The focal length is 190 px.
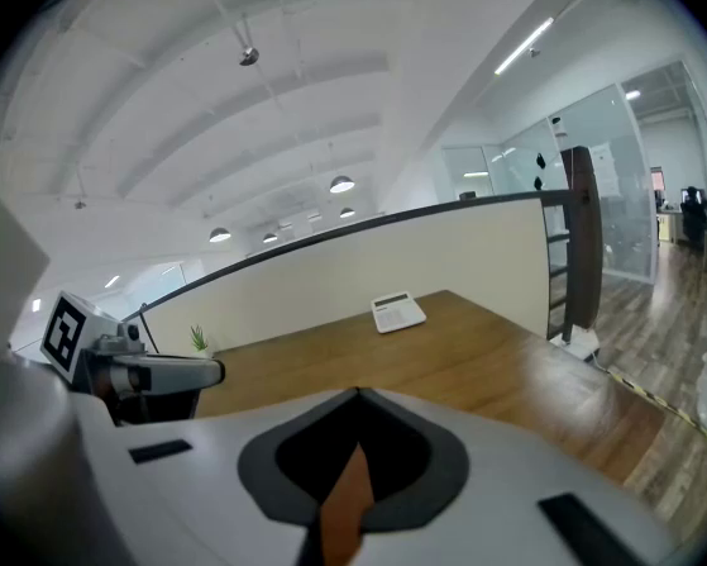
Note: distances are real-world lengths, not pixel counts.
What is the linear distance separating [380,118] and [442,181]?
5.470 ft

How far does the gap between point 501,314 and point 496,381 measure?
555 mm

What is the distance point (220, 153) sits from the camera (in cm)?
279.0

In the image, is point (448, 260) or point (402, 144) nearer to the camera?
point (448, 260)

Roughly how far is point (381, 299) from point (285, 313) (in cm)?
31.7

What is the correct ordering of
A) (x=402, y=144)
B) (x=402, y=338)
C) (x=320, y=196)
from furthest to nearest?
1. (x=320, y=196)
2. (x=402, y=144)
3. (x=402, y=338)

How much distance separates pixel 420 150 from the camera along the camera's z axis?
253.4 centimetres

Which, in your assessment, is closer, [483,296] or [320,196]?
[483,296]

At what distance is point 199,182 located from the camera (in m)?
3.159

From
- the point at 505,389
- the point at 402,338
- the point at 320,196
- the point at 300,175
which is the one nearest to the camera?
the point at 505,389

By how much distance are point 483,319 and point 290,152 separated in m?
4.383

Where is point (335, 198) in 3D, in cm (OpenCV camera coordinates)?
(-53.7, -252.4, 544.9)

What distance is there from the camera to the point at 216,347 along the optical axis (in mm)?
631

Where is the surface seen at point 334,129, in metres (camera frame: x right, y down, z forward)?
(-0.386, -2.926, 3.123)

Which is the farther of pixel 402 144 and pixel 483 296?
pixel 402 144

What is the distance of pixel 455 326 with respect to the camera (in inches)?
14.55

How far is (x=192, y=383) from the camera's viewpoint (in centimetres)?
12.1

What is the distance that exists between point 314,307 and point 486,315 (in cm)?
48.4

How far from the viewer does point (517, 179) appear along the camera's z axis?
266.6 centimetres

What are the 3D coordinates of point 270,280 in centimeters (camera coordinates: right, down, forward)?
(-27.1, -1.0, 59.6)

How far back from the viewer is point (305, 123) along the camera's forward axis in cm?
281.3

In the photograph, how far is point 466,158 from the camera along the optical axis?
9.510ft

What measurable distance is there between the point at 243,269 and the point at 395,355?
54.1 centimetres
